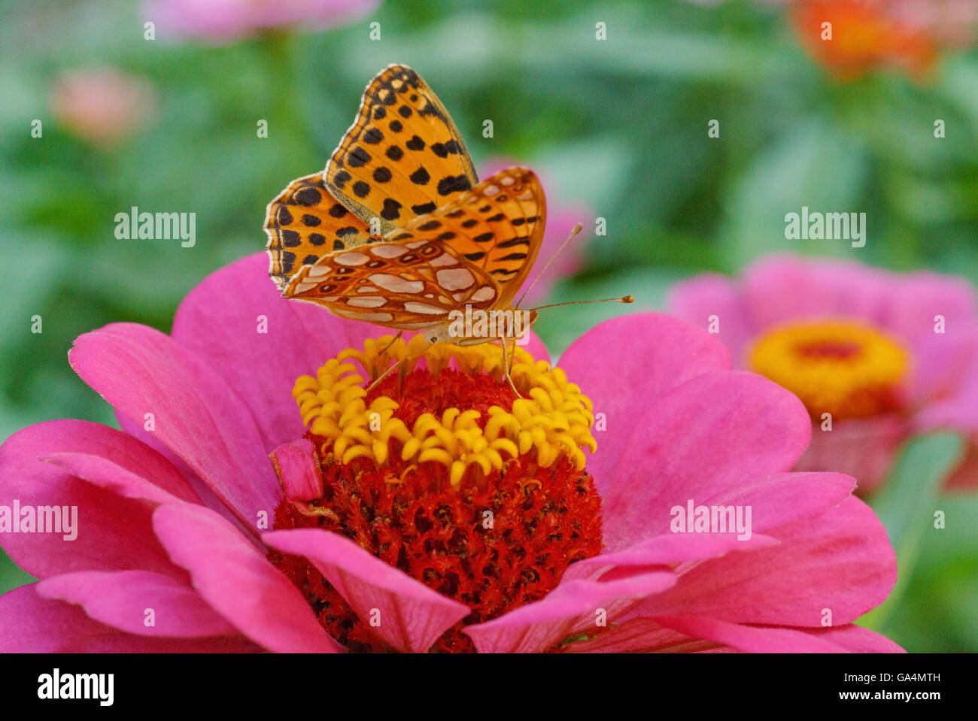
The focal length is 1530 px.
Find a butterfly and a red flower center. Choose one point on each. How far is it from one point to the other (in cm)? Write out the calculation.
Butterfly: at (405, 219), depth ≈ 15.6 cm
Red flower center: at (443, 503), depth ≈ 14.5 cm
Difference in the image plane ≈ 2.8 cm
Depth difference = 15.6 - 14.5 = 1.1 cm
Total distance = √(difference in the image plane² + depth difference²) = √(2.8² + 1.1²) = 3.0 cm
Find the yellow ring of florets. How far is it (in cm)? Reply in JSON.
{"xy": [454, 430], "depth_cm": 14.8}
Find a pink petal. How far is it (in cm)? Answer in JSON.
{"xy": [792, 574], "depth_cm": 15.0}
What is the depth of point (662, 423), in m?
0.16
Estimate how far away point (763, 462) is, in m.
0.15
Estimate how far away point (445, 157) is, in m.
0.15
